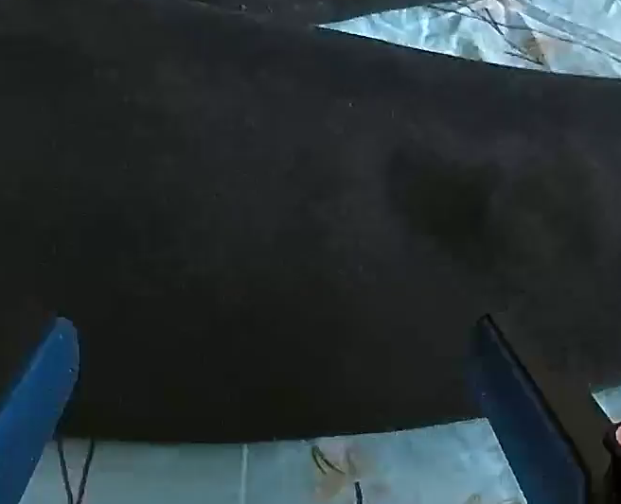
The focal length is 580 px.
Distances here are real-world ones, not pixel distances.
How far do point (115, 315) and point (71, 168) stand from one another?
52mm

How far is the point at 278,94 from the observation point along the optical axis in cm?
19.7

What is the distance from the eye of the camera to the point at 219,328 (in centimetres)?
15.8

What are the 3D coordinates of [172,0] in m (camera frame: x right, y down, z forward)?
(-0.055, -0.100, 0.215)

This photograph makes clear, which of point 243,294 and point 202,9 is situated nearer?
point 243,294

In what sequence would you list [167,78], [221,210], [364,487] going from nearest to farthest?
[364,487]
[221,210]
[167,78]

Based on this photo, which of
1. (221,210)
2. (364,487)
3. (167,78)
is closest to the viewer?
(364,487)

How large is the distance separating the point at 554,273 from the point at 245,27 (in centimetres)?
14.2

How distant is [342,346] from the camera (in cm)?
15.9

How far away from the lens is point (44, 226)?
16.3 centimetres

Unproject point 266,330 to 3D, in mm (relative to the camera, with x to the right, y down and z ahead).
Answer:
(-12, 22, 159)

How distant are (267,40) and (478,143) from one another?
0.09m

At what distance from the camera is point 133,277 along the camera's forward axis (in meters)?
0.16

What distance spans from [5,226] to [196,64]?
8.9cm

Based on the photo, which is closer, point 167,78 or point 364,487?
point 364,487

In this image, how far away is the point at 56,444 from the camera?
0.14 metres

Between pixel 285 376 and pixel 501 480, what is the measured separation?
68mm

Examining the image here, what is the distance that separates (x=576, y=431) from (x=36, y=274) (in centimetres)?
14.3

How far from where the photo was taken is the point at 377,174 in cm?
18.6

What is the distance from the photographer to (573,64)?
0.798 ft

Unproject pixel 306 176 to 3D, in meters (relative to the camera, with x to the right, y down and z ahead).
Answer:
(-0.001, -0.024, 0.182)

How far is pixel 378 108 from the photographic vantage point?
20.0 centimetres

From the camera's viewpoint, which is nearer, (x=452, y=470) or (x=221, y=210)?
(x=452, y=470)
